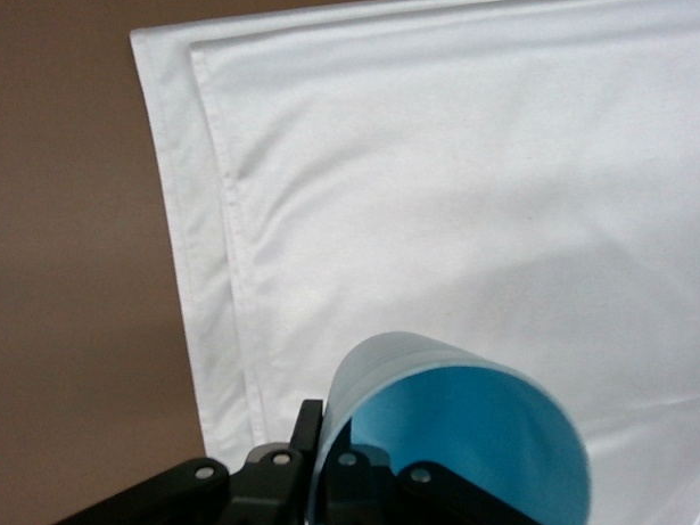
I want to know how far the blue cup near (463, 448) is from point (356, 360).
5.7 cm

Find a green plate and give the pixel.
Green plate not found

